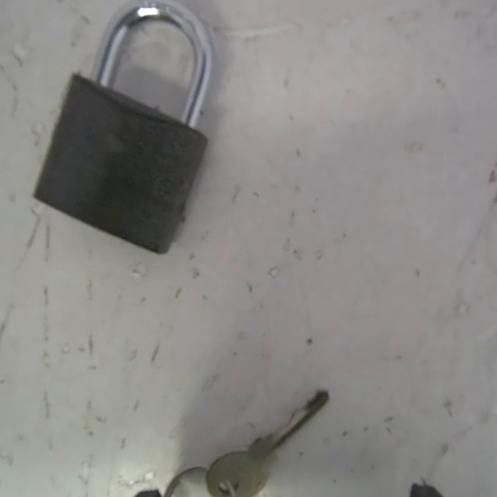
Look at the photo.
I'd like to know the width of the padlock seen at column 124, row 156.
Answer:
Edge to edge, the padlock seen at column 124, row 156 spans 3.2 cm.
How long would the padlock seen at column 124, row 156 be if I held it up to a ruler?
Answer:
The length of the padlock seen at column 124, row 156 is about 5.4 cm.
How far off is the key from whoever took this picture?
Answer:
The key lies at roughly 10.6 cm from the camera.
